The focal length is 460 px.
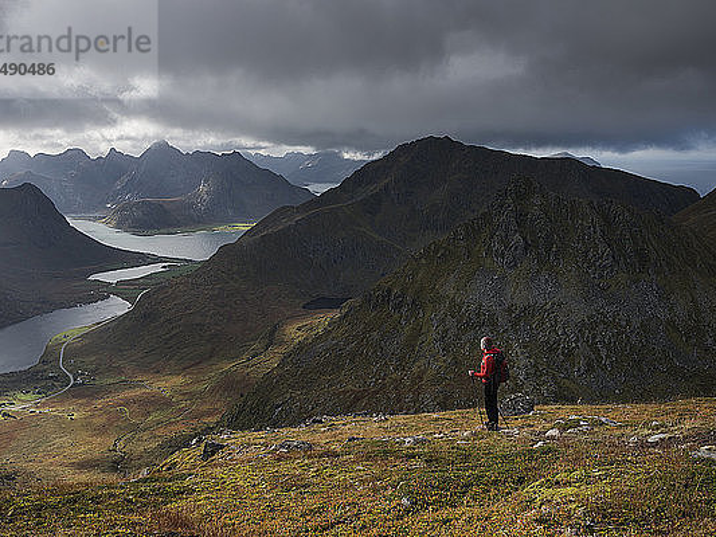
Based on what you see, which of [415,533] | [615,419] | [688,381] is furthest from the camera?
[688,381]

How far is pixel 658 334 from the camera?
74543 millimetres

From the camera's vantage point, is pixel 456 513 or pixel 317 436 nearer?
pixel 456 513

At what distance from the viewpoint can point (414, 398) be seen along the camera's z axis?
7534cm

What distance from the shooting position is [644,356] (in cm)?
7236

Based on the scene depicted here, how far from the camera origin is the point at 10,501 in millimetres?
19702

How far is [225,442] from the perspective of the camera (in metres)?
38.4

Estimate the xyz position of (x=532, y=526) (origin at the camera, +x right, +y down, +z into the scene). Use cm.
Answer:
(485, 719, 1278)

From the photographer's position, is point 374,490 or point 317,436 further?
point 317,436

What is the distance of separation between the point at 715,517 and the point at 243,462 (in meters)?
22.2

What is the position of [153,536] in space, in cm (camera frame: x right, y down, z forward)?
(-686, 902, 1549)

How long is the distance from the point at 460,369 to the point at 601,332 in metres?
23.8

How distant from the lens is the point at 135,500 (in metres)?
19.8

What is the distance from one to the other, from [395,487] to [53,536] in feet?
39.6

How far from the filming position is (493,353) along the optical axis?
24220 millimetres

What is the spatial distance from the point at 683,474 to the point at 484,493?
619 cm

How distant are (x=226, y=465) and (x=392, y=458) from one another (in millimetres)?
10425

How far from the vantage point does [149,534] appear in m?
15.6

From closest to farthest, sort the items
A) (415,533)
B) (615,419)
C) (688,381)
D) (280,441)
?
(415,533) < (615,419) < (280,441) < (688,381)

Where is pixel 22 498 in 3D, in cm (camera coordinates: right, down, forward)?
(-1462, 1004, 2008)

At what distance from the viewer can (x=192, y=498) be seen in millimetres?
20127

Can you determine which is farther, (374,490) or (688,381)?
(688,381)

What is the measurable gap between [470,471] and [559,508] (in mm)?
5332
